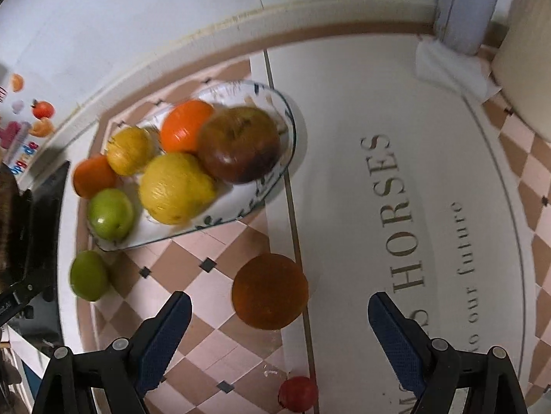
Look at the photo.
Edge to edge, the dark orange at pixel (271, 287) spans 5.3 cm.
In camera coordinates, the dark orange at pixel (271, 287) has a depth of 14.8 cm.
